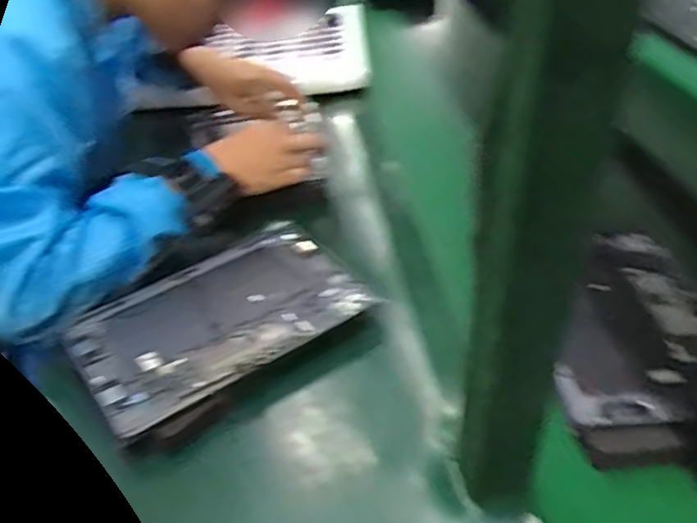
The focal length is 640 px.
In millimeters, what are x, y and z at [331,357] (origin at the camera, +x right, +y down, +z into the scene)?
(-15, 84, 565)

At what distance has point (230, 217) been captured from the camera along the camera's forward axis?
657mm

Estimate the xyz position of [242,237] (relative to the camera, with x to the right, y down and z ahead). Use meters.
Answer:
(-0.110, -0.025, 0.667)

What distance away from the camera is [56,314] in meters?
0.593

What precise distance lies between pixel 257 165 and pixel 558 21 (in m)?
0.488

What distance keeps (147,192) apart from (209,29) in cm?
20.6

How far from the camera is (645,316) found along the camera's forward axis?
0.580 meters

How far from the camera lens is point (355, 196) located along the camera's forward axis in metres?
0.780

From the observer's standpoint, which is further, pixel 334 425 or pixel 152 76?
pixel 152 76

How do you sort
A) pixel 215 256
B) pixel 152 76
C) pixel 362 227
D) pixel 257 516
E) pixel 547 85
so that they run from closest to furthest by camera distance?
pixel 547 85 → pixel 257 516 → pixel 215 256 → pixel 362 227 → pixel 152 76

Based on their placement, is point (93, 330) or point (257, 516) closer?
point (257, 516)

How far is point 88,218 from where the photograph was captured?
0.620 m

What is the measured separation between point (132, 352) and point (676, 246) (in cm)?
53.4

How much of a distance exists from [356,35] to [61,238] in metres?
0.741

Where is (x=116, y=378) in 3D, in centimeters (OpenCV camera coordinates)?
(-19.4, 9.7, 53.5)

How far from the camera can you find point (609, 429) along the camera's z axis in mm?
482

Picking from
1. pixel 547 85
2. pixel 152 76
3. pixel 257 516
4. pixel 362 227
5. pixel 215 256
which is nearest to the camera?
pixel 547 85

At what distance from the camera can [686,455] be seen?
0.485m

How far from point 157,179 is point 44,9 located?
0.609 feet

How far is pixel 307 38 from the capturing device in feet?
3.611

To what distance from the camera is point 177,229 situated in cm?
63.6

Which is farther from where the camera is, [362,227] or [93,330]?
[362,227]

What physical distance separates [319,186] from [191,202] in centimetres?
17.8
